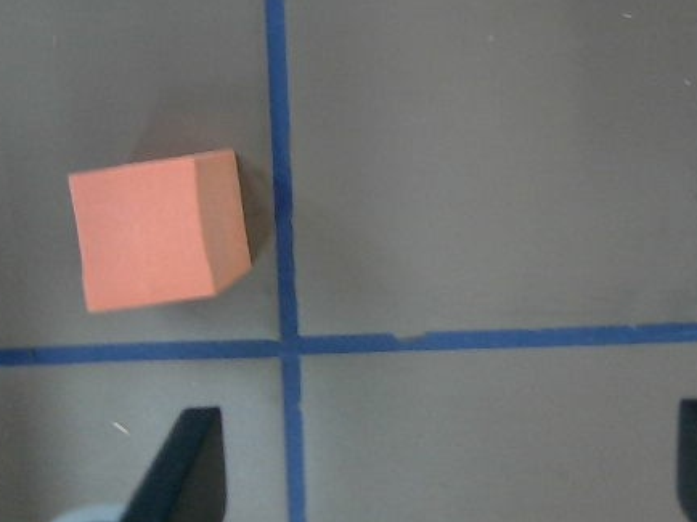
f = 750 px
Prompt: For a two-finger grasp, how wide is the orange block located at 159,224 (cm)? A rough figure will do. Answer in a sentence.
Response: My estimate is 8 cm.

